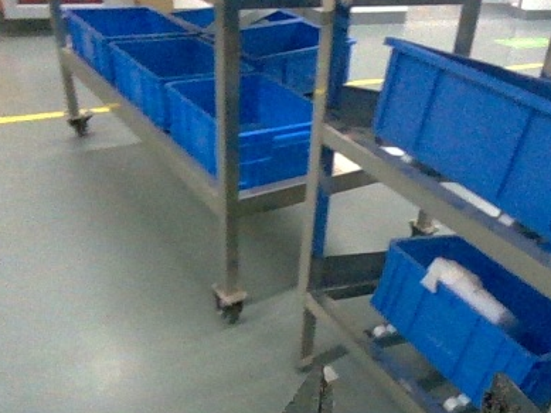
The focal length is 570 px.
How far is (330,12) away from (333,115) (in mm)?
192

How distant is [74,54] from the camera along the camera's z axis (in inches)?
95.12

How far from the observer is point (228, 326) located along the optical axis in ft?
5.266

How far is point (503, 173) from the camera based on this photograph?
0.816 metres

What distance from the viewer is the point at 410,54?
3.195ft

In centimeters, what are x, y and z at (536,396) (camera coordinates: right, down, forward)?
(49.3, 36.2, 99.0)

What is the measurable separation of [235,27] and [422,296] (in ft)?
2.253

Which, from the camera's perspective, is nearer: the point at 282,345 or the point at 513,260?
the point at 513,260

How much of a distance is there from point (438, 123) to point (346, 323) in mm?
507

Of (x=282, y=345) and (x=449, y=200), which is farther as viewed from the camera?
(x=282, y=345)

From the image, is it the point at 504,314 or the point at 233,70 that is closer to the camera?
the point at 504,314

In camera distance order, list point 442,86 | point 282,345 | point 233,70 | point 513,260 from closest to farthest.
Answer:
point 513,260 < point 442,86 < point 233,70 < point 282,345

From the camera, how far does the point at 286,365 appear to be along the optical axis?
1.472 metres

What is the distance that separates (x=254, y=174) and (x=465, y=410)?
0.778 m

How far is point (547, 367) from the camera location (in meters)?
0.931

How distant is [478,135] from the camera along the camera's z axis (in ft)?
2.804

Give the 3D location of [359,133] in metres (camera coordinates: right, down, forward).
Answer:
(0.161, -0.138, 1.086)

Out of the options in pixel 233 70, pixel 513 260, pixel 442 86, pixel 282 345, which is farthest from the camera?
pixel 282 345

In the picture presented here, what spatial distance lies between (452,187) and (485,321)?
35.4 cm

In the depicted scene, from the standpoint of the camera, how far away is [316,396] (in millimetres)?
87

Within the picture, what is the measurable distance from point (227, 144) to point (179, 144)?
1.342 feet

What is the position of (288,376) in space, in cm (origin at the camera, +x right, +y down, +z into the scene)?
(3.3, 44.2, 143.7)

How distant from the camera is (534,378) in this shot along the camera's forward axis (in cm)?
93.6
